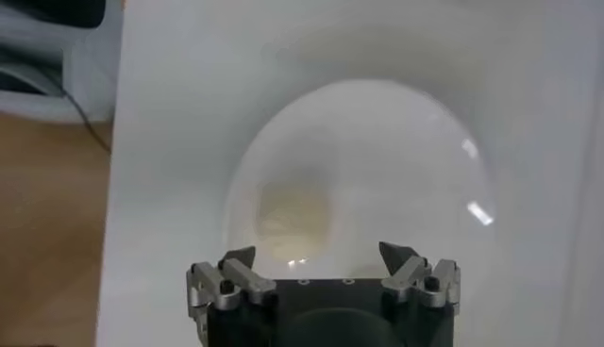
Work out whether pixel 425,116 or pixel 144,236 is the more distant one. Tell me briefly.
Pixel 425,116 is the more distant one.

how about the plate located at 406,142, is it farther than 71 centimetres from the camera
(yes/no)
no

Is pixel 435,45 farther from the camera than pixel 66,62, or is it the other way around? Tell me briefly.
Pixel 66,62 lies farther out.

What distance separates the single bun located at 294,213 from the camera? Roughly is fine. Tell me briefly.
About 35 centimetres.

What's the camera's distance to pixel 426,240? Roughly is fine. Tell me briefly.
About 38 centimetres.

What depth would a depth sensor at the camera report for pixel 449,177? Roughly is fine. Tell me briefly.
It's roughly 38 centimetres from the lens.

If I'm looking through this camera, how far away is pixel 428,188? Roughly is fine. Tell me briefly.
I'd say 38 centimetres.

